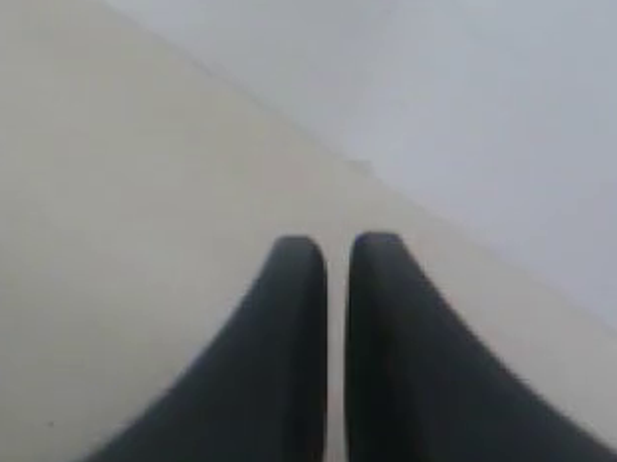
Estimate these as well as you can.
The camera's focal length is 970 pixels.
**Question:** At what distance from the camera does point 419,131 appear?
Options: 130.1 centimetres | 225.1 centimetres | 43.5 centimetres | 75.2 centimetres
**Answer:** 75.2 centimetres

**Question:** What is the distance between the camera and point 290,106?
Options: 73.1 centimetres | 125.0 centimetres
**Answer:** 73.1 centimetres

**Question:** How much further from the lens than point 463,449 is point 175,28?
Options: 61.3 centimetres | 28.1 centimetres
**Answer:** 61.3 centimetres

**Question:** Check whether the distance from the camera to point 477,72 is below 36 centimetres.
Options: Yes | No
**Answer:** No

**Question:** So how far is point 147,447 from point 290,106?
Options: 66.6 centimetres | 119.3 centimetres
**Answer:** 66.6 centimetres

